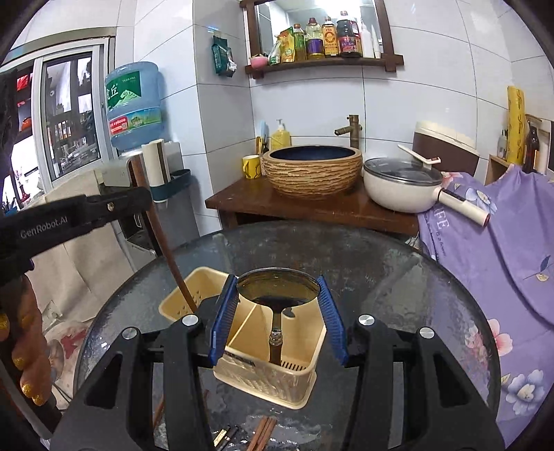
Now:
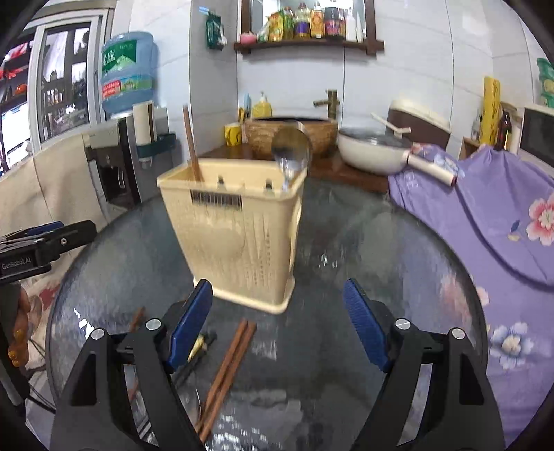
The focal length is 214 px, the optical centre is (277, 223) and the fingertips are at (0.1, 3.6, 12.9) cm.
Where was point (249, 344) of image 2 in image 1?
[270, 437]
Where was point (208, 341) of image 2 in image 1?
[231, 433]
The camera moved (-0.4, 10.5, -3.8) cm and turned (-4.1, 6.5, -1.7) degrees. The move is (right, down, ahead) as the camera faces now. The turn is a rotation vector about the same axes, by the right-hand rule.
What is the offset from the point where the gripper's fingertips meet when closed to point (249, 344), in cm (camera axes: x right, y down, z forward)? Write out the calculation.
In image 1: (270, 437)
Lens distortion: too large to triangulate
Depth ≈ 20.8 cm
Right of the camera ≈ -3.0 cm
Down from the camera ≈ 13.4 cm
Offset = (right, down, depth) - fingertips = (-3.0, 13.4, 20.8) - (0.1, 3.6, 12.9) = (-3.1, 9.8, 7.9) cm
Would closing now pinch that exact spot? no
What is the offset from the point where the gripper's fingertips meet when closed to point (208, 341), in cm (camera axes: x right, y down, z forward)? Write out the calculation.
In image 1: (231, 433)
Lens distortion: too large to triangulate
Depth ≈ 20.1 cm
Right of the camera ≈ -7.5 cm
Down from the camera ≈ 12.9 cm
Offset = (right, down, depth) - fingertips = (-7.5, 12.9, 20.1) - (0.1, 3.6, 12.9) = (-7.6, 9.3, 7.2) cm
Would closing now pinch that exact spot? no
